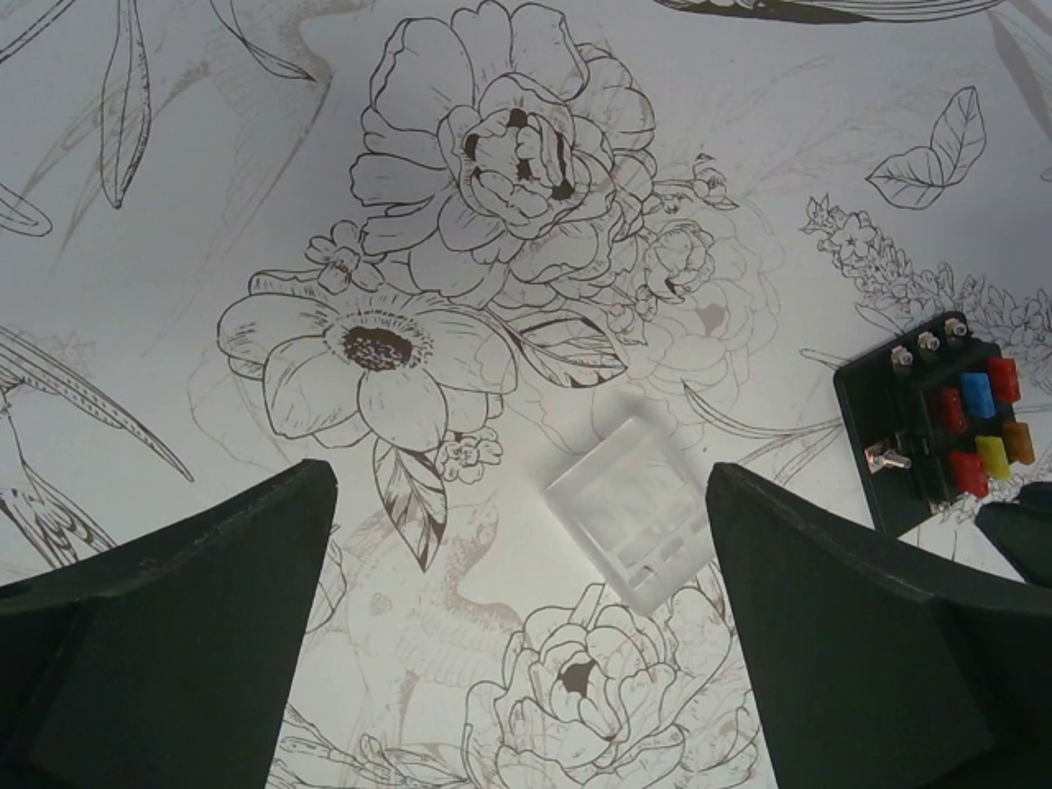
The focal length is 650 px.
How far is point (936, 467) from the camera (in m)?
0.271
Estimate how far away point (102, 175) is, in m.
0.191
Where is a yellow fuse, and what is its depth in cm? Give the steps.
Pixel: (992, 447)
Endpoints: (988, 437), (998, 479)
Size in the image = sqrt((998 - 988)^2 + (479 - 437)^2) = 43 px
True size ≈ 1.8 cm
Depth = focal length * true size / size in the image = 650 * 1.8 / 43 = 27.2 cm
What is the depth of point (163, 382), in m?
0.204
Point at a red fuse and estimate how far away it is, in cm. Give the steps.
Pixel: (1003, 369)
Endpoints: (1000, 359), (1007, 401)
Size in the image = sqrt((1007 - 1000)^2 + (401 - 359)^2) = 43 px
True size ≈ 1.8 cm
Depth = focal length * true size / size in the image = 650 * 1.8 / 43 = 27.2 cm
